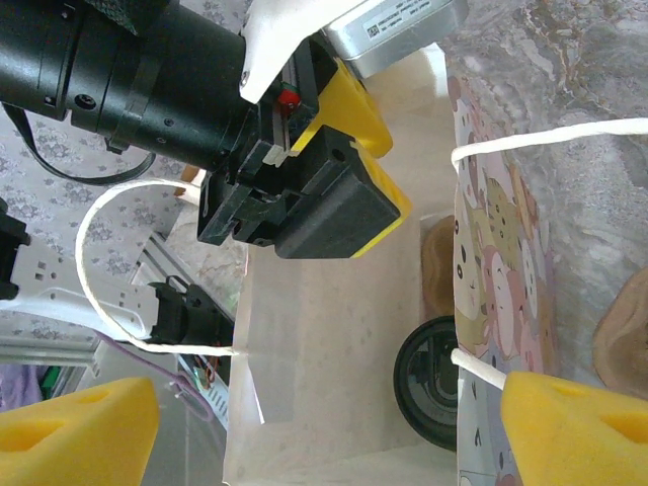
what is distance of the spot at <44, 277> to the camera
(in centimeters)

Around 34.7 cm.

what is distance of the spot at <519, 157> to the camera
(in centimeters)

Around 41.3 cm.

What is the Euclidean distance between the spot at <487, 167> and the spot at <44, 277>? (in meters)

Around 0.370 m.

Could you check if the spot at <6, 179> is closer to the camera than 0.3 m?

Nope.

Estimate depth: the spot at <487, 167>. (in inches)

Around 8.4 in.

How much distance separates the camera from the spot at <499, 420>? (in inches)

Around 5.8 in.

